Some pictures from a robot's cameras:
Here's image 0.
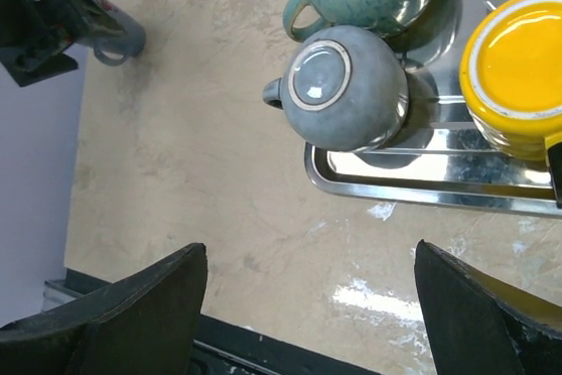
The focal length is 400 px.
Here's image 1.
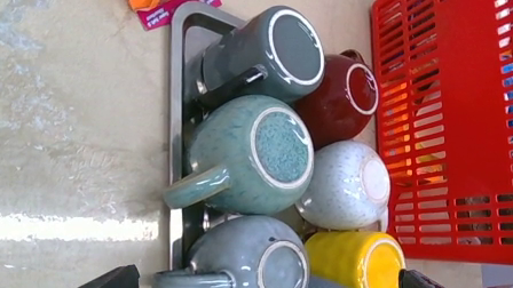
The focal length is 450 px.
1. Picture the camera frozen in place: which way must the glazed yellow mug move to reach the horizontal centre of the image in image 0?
left
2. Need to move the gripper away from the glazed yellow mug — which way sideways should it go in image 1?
left
